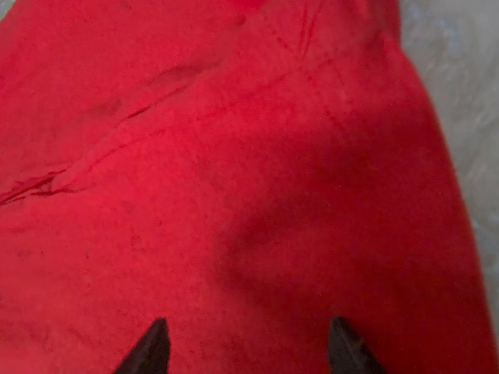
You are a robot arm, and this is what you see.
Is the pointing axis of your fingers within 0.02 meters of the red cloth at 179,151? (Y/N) N
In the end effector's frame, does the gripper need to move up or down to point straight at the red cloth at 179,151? up
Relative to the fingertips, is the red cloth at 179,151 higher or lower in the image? higher
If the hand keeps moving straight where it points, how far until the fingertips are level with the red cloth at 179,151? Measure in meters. 0.054 meters
